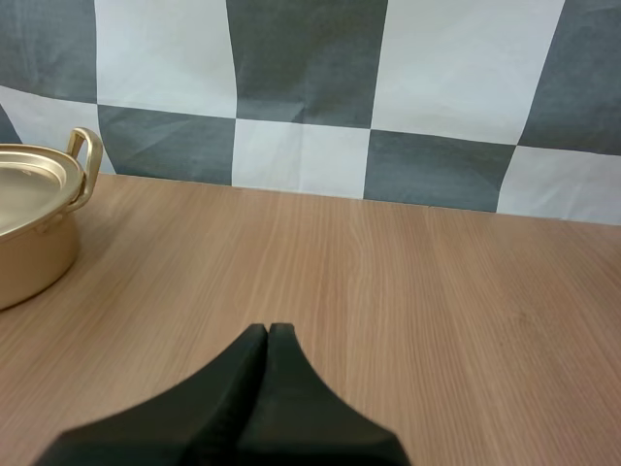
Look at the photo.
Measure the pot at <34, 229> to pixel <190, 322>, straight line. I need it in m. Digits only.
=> 0.124
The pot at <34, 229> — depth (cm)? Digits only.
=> 25.7
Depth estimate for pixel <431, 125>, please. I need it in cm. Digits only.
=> 40.7
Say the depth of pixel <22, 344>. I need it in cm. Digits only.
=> 25.1
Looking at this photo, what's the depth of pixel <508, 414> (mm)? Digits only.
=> 232
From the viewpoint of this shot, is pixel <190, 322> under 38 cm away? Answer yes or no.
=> yes
